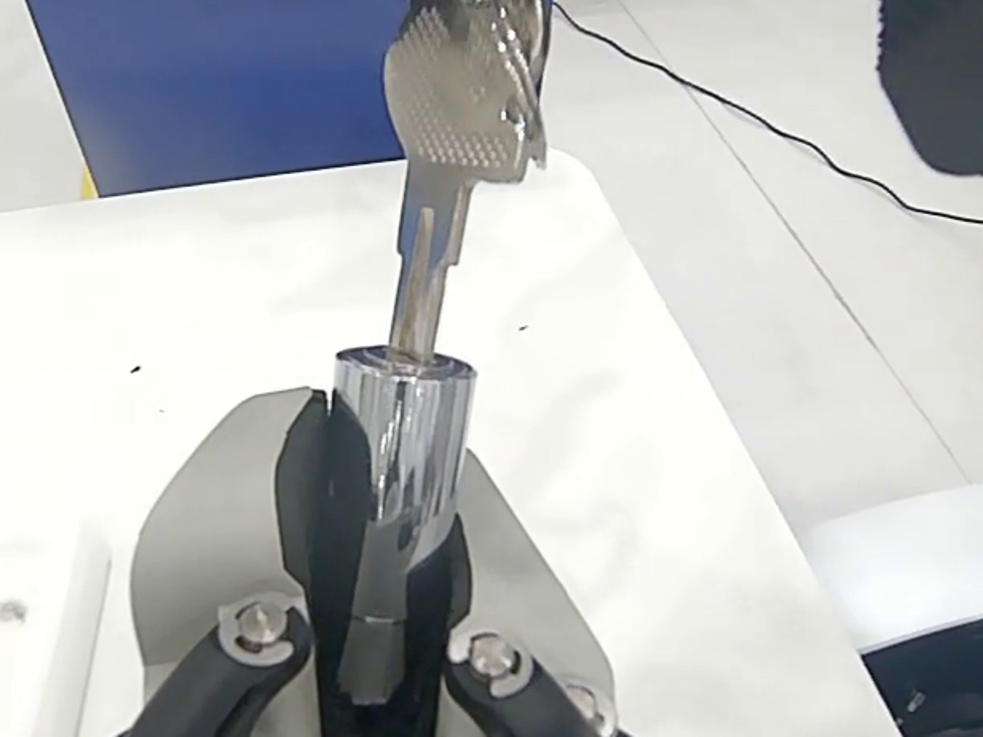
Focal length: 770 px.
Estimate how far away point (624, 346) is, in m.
0.497
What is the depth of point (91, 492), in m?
0.445
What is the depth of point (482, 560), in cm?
9.9
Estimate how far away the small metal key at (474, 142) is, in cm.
9.8
